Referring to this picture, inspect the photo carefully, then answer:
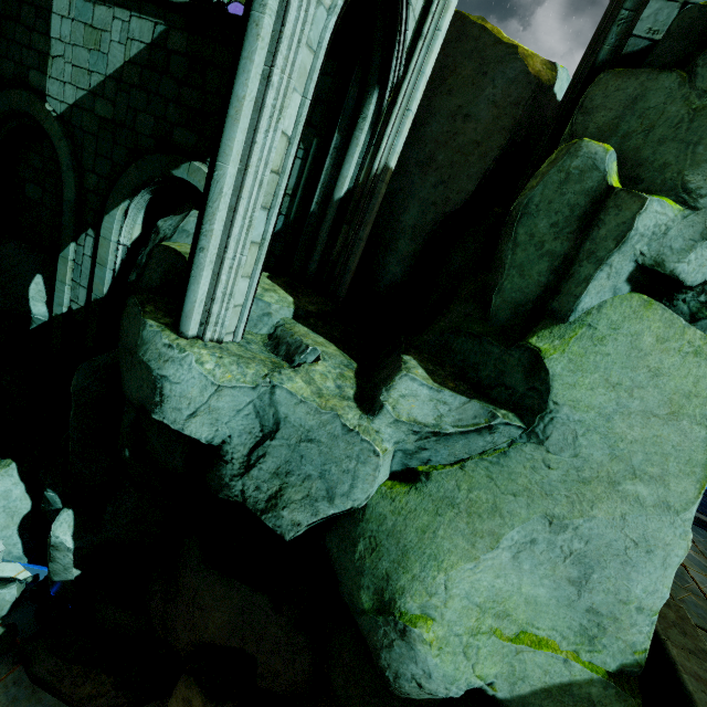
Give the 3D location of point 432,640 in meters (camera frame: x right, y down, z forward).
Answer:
(0.77, 2.79, 3.44)

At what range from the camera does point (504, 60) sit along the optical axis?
20.0ft

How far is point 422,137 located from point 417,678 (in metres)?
7.89

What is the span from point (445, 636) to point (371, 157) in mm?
6692

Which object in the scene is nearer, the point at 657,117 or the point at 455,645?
the point at 455,645

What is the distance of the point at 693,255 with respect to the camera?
135 inches

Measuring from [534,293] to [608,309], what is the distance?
0.75 metres

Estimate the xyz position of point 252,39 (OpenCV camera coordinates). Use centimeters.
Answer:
(-95, -295, 331)

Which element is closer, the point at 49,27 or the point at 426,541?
the point at 426,541

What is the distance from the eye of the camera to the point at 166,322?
4652mm

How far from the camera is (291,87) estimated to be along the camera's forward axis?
141 inches

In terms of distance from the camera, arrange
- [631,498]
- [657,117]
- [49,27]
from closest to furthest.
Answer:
[631,498] → [657,117] → [49,27]

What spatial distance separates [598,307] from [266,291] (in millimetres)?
4612

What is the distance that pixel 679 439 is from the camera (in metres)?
3.39

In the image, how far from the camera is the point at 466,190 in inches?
243

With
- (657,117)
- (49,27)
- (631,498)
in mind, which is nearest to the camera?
(631,498)

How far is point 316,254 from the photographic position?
21.6 ft

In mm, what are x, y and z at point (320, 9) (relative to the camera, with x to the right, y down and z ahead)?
(-330, -3483, 3578)

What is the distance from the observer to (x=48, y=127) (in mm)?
8328

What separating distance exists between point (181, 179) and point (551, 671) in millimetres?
9587

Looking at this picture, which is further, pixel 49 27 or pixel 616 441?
pixel 49 27

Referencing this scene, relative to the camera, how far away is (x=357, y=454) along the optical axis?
399cm

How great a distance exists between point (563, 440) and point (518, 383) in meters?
0.72
